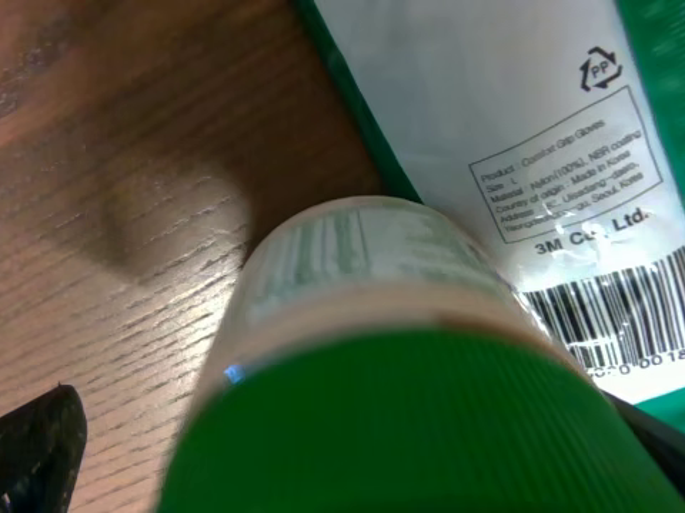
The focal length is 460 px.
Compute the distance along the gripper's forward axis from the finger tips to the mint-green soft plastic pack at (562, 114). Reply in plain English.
Along where the gripper points, the separation between its tips and the mint-green soft plastic pack at (562, 114) is 1.2 inches.
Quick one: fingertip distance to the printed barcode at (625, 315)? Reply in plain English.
The distance from the fingertips to the printed barcode at (625, 315) is 3.3 inches.
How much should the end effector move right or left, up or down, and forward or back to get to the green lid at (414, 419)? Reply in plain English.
Relative to the gripper's fingertips, the green lid at (414, 419) is positioned 0.5 inches to the right, 1.3 inches up and 1.2 inches back.
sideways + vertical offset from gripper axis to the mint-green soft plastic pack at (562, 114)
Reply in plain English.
For the TCP to aim directly at the mint-green soft plastic pack at (562, 114), the required in-plane correction is 2.1 inches to the right and 2.3 inches up.
